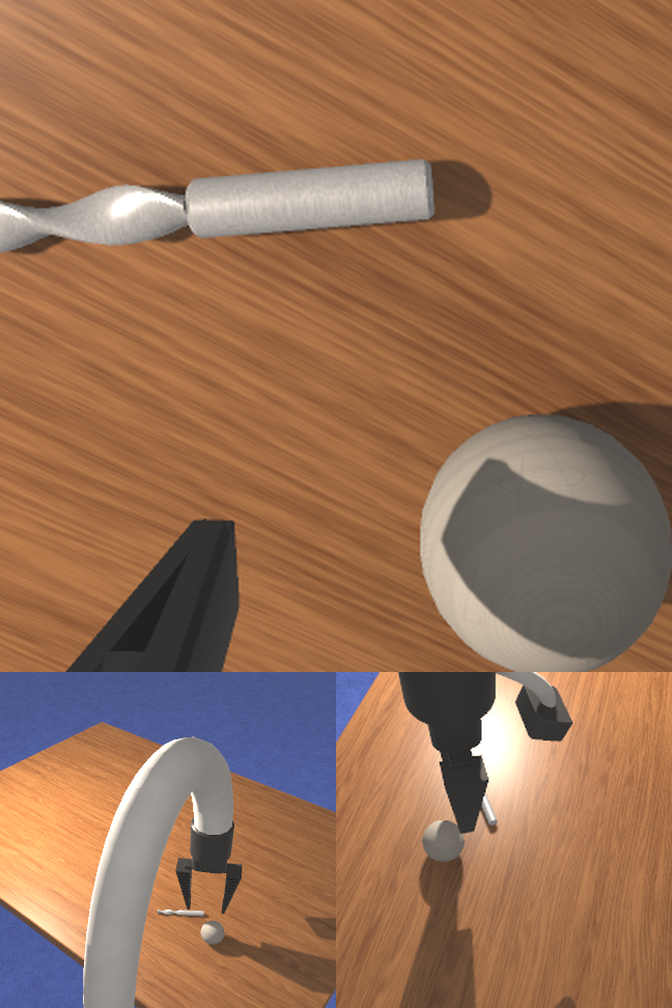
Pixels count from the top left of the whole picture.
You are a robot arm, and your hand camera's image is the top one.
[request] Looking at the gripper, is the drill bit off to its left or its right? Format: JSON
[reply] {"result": "left"}
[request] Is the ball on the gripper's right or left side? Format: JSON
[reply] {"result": "right"}
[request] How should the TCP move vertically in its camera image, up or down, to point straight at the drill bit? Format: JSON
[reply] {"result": "up"}
